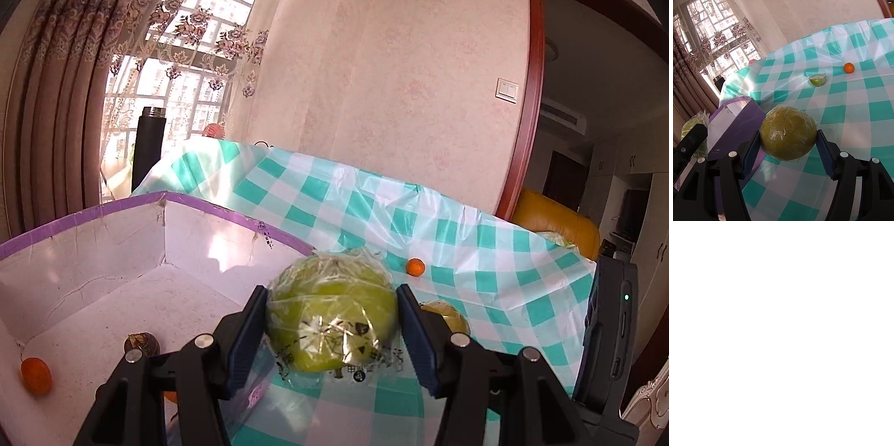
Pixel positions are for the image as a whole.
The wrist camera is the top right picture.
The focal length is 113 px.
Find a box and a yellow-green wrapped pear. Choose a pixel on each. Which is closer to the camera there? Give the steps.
Box: pixel (735, 124), depth ≈ 19.3 cm
Yellow-green wrapped pear: pixel (788, 134), depth ≈ 9.7 cm
Depths: 9.7 < 19.3
Closer to the camera: yellow-green wrapped pear
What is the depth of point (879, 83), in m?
0.229
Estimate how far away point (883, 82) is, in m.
0.224
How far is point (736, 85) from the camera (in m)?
0.447
